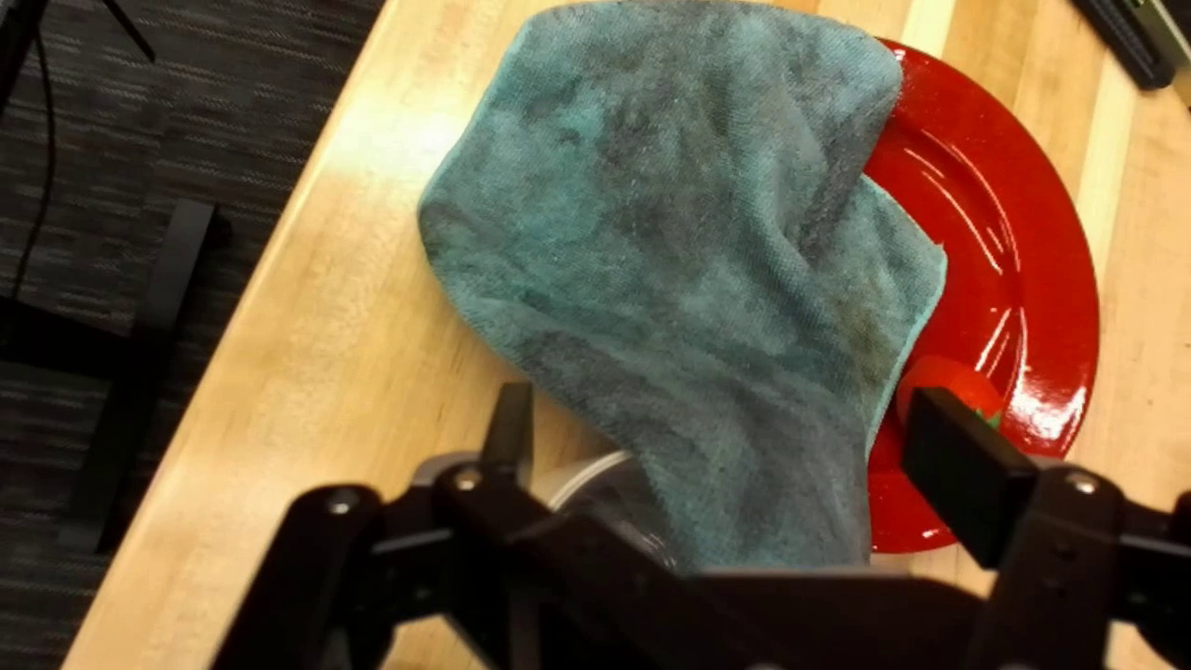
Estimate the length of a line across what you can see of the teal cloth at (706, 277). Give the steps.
Physical span ≈ 25.2 cm
Opposite edges: (422, 199), (917, 336)
Apparent span = √((917 − 422)² + (336 − 199)²) = 514 px
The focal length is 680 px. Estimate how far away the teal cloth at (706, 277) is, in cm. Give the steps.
Distance = focal length × physical span ÷ apparent span = 680 × 25.2 ÷ 514 = 33.3 cm
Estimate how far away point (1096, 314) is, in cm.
35.0
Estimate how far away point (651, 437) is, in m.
0.19
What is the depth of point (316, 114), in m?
1.30
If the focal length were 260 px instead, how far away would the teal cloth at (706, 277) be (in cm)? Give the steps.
Distance = focal length × physical span ÷ apparent span = 260 × 25.2 ÷ 514 = 12.7 cm
